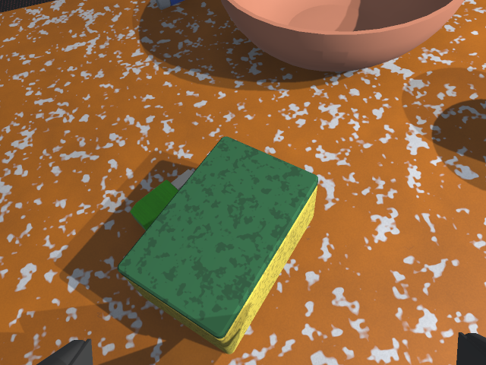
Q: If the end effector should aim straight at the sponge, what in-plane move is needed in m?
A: left by 0.018 m and up by 0.013 m
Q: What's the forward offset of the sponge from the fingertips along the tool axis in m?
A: approximately 0.067 m
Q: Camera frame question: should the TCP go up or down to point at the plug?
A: up
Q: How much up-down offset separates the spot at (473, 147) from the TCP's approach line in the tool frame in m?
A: up by 0.053 m
